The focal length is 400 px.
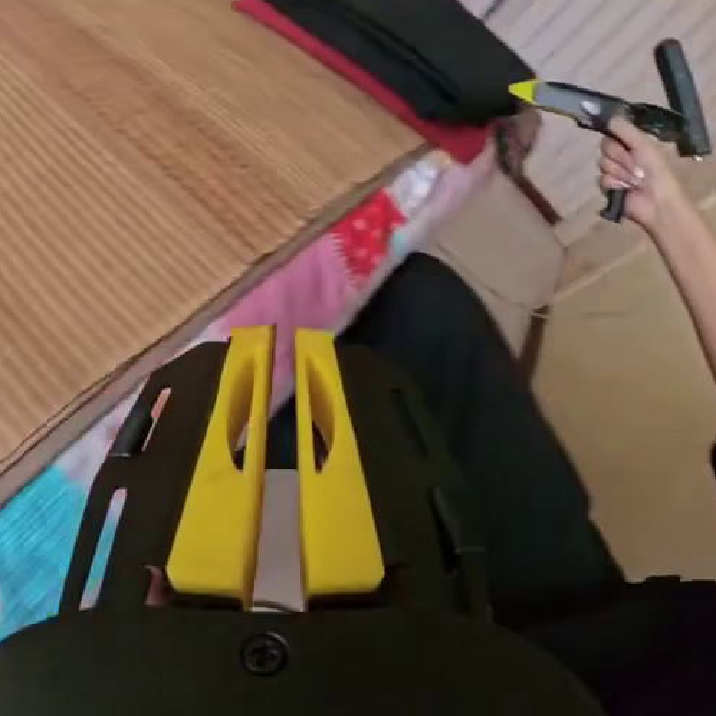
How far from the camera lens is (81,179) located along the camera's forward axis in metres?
0.14

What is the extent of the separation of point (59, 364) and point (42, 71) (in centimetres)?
18.2

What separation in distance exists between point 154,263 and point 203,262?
2.2cm

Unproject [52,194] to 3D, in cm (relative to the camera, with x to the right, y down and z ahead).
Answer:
(-12.6, -6.9, 13.0)

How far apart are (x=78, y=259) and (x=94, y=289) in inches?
0.60

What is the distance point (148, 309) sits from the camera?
0.14 metres

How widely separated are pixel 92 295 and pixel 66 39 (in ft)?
0.66

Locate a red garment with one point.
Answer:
(452, 138)

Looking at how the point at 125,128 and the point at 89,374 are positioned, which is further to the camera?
the point at 125,128

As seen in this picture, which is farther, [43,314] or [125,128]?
[125,128]

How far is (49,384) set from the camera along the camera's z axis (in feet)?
0.36

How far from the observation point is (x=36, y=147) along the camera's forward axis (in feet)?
0.43

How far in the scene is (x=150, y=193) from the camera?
0.525 feet

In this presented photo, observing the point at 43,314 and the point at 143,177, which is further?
the point at 143,177

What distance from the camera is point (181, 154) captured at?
0.18m

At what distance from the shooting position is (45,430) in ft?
0.34

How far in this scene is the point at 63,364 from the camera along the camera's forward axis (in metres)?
0.12

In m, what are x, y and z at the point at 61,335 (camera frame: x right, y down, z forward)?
(-0.103, -0.007, 0.117)
